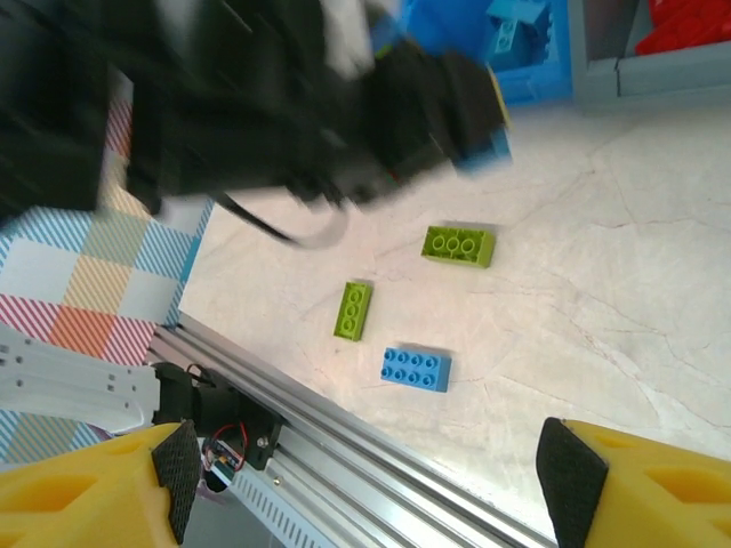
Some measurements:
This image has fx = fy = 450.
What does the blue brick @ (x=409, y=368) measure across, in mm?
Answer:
about 31 millimeters
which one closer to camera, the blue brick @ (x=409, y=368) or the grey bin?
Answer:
the grey bin
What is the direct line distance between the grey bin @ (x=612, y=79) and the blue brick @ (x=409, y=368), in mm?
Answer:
about 283 millimeters
